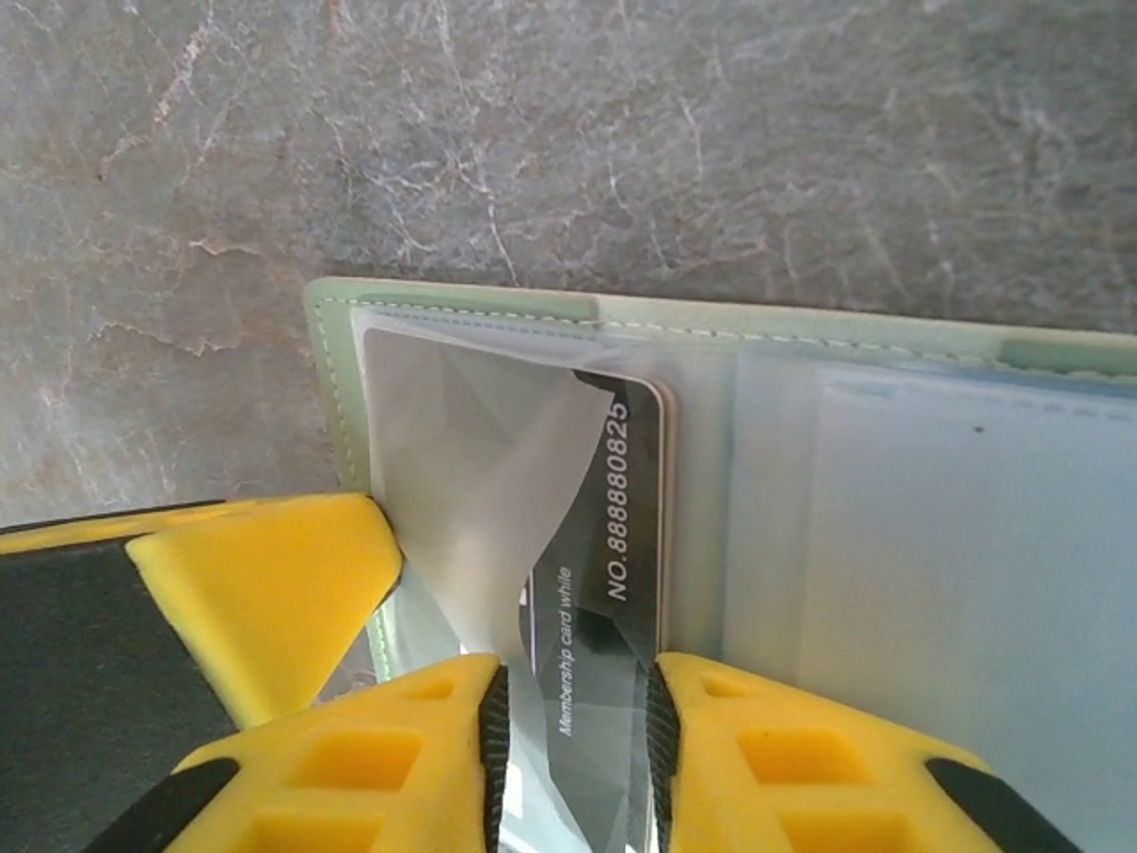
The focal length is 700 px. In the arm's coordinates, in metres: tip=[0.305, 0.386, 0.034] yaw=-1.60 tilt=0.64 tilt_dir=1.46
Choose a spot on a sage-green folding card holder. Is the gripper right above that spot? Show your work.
Sage-green folding card holder: at (462, 304)
Spot straight below the gripper: (608, 651)
Error right in the picture ≈ -0.030 m
Error up in the picture ≈ 0.044 m
Picture right, in the arm's axes = (cos(yaw), sin(yaw)) = (cos(-1.60), sin(-1.60)) = (-0.029, -1.000)
Picture up, in the arm's axes = (-sin(yaw), cos(yaw)) = (1.000, -0.029)
Move = error right × picture right + error up × picture up = -0.030 × (-0.029, -1.000) + 0.044 × (1.000, -0.029) = (0.045, 0.029) m
Goal = tip + move = (0.305, 0.386) + (0.045, 0.029) = (0.350, 0.415) m
Length of the move = √(0.045² + 0.029²) = 0.054 m
Lined up (within 0.02 m)? 0.054 ≥ 0.02, so no
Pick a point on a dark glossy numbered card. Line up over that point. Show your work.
Dark glossy numbered card: at (626, 480)
Spot straight below the gripper: (608, 651)
Error right in the picture ≈ 0.001 m
Error up in the picture ≈ 0.027 m
Picture right, in the arm's axes = (cos(yaw), sin(yaw)) = (cos(-1.60), sin(-1.60)) = (-0.029, -1.000)
Picture up, in the arm's axes = (-sin(yaw), cos(yaw)) = (1.000, -0.029)
Move = error right × picture right + error up × picture up = 0.001 × (-0.029, -1.000) + 0.027 × (1.000, -0.029) = (0.027, -0.002) m
Goal = tip + move = (0.305, 0.386) + (0.027, -0.002) = (0.332, 0.384) m
Length of the move = √(0.027² + (-0.002)²) = 0.027 m
Lined up to begin with (within 0.02 m)? 0.027 ≥ 0.02, so no
